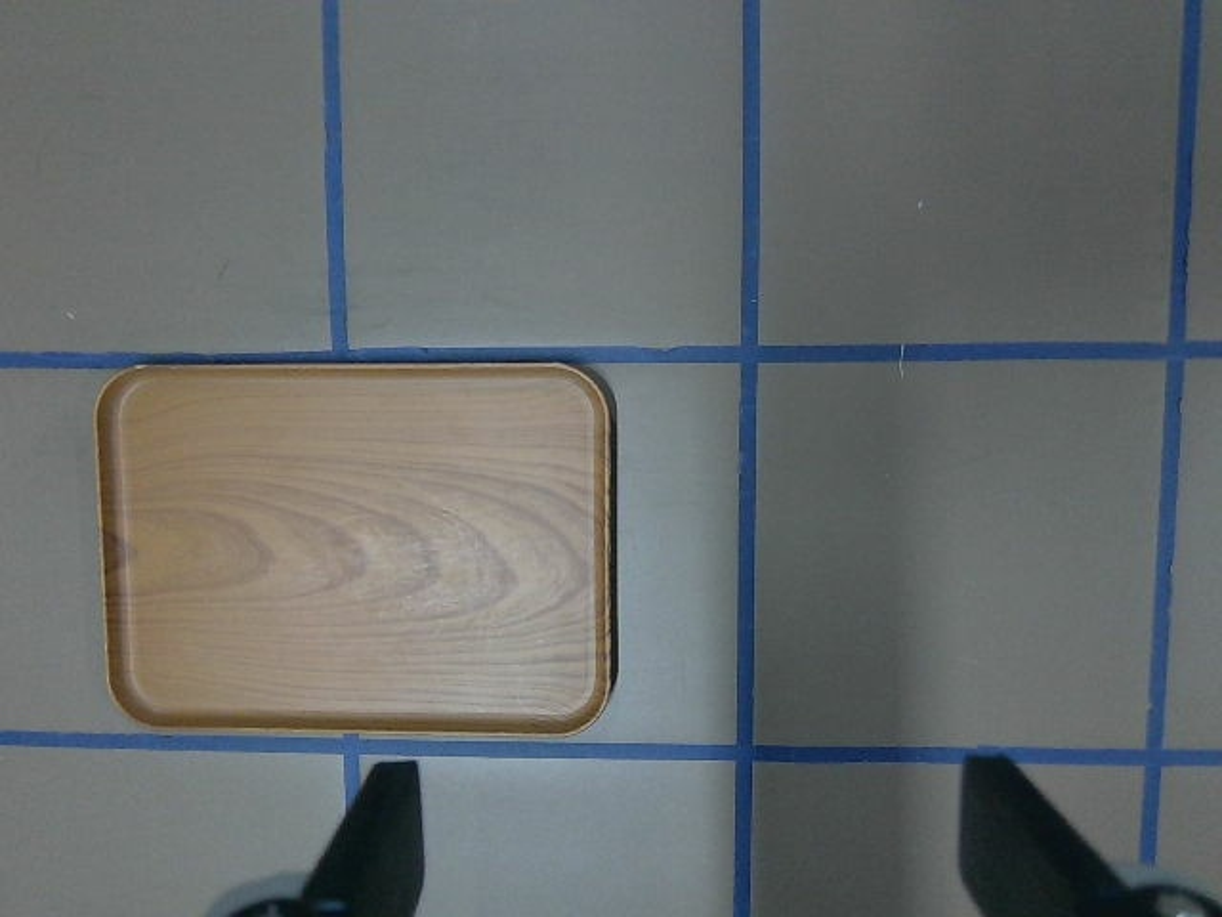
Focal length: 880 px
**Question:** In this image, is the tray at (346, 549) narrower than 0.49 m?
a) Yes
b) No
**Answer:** a

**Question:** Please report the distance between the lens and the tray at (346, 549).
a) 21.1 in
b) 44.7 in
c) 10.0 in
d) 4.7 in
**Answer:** a

